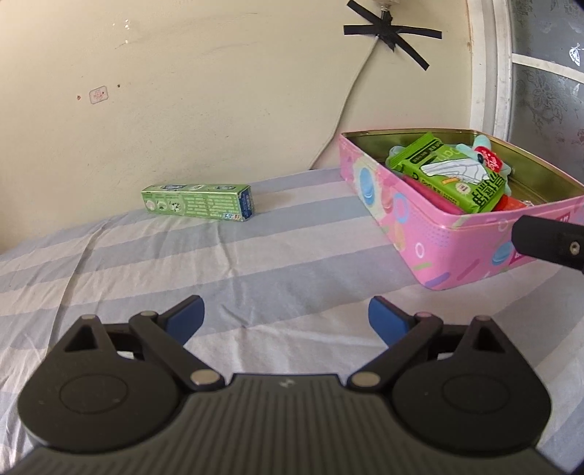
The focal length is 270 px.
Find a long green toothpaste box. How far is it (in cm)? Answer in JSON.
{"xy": [199, 206], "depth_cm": 35.5}
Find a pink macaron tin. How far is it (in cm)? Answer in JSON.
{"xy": [420, 234], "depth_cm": 20.2}
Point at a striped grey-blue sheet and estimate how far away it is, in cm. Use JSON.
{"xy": [256, 263], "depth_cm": 26.3}
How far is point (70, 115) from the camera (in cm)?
31.3
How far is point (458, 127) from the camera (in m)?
0.50
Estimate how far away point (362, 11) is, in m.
0.34
